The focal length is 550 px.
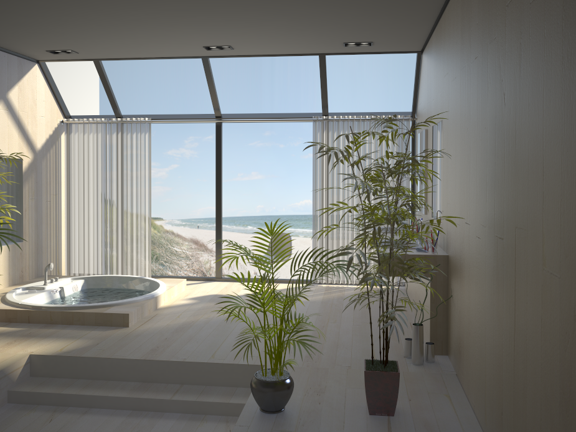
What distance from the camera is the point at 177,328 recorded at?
502 cm

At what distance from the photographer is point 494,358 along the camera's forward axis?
2.81 meters

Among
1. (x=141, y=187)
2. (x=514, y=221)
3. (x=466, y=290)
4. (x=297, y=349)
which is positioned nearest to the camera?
(x=514, y=221)

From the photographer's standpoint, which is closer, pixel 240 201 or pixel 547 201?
pixel 547 201

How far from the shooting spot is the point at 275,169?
17276mm

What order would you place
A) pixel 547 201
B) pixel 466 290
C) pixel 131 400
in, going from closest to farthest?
pixel 547 201 → pixel 466 290 → pixel 131 400

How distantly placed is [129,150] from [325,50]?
289cm

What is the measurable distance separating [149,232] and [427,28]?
425cm

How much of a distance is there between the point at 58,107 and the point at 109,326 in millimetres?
3407

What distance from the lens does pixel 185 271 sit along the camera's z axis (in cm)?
1716

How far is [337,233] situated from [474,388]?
12.1ft

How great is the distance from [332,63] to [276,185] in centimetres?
418

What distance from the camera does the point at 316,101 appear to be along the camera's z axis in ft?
55.8

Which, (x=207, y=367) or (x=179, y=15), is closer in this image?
(x=207, y=367)

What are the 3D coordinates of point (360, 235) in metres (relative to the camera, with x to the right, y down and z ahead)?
(0.38, 0.10, 2.94)

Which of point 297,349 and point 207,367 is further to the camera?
point 297,349

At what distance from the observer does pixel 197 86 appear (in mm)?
16811

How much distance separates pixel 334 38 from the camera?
543 centimetres

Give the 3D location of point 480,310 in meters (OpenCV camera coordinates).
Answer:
(1.08, 0.53, 3.12)

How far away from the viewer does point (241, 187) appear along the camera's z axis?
17290 mm

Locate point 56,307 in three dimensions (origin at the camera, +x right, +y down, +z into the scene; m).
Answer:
(-2.14, 0.85, 5.18)

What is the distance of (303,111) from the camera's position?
17.1 m

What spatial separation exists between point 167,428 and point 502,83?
2919mm
